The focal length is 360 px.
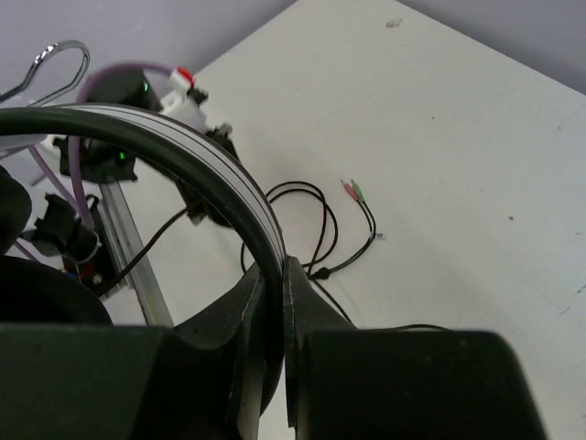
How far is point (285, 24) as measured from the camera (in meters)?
0.835

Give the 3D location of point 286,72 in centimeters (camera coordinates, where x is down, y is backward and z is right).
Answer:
(-32.1, -75.2, -1.5)

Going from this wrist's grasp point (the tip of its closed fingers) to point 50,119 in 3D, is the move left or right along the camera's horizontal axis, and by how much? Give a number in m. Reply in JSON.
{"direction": "left", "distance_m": 0.064}

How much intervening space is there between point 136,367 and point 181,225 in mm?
640

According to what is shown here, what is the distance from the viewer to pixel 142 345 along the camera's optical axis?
0.128ft

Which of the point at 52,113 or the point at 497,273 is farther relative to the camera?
the point at 497,273

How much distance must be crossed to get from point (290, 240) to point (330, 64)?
1.284 feet

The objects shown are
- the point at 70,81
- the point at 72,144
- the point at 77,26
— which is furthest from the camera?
the point at 70,81

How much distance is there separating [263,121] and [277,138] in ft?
0.207

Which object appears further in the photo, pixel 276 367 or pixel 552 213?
pixel 552 213

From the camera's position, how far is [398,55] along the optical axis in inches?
26.53

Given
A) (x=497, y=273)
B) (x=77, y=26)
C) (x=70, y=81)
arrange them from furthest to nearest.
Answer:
(x=70, y=81) > (x=77, y=26) > (x=497, y=273)

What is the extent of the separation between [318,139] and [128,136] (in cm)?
56.0

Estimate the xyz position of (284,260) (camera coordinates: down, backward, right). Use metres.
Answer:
(0.013, -0.131, -0.003)

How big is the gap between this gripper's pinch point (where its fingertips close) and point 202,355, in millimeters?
98

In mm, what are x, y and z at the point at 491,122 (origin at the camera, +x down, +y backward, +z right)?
(-159, -549, 306)

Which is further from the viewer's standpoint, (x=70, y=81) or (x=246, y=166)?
(x=70, y=81)

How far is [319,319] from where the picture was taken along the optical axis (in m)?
0.084

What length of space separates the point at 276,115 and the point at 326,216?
0.258m

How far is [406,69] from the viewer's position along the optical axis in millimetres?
652

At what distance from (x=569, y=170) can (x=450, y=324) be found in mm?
269

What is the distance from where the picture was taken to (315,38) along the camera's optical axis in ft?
2.541

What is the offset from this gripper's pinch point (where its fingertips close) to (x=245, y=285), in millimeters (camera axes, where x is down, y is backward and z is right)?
(2, 40, -8)

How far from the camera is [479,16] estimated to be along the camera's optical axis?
0.608 m

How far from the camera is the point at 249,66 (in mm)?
802

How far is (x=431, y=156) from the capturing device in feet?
1.817

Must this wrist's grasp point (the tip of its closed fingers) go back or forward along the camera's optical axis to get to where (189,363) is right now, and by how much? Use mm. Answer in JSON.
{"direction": "back", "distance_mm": 103}
